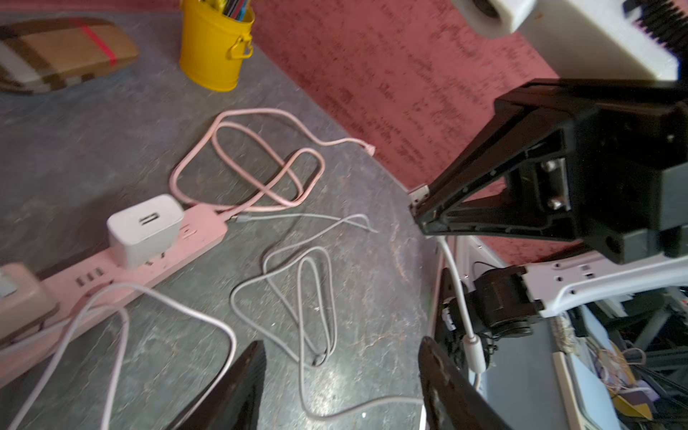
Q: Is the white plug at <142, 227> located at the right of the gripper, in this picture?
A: no
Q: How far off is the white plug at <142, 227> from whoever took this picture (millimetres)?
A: 186 millimeters
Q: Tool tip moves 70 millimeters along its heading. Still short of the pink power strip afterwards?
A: yes
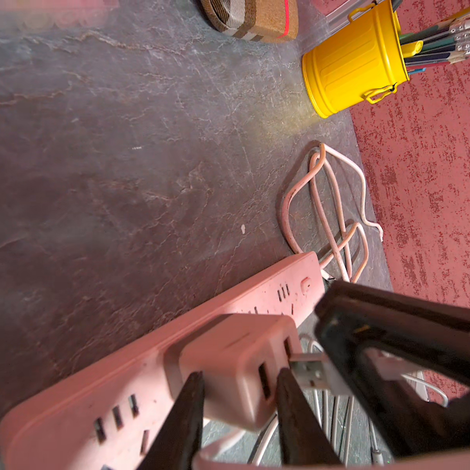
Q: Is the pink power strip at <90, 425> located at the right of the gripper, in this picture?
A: no
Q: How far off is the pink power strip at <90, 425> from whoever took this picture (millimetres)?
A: 90 millimeters
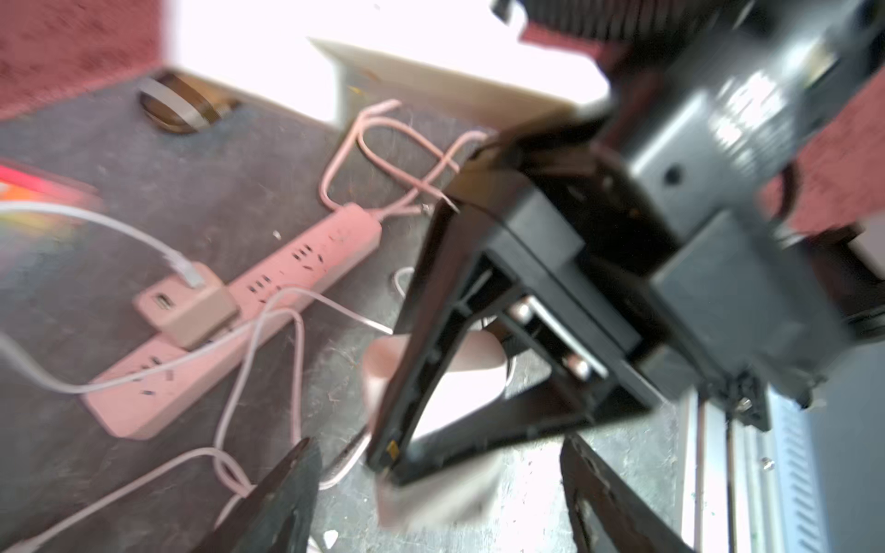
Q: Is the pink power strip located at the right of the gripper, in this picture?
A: no
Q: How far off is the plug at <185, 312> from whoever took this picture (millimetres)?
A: 188 millimeters
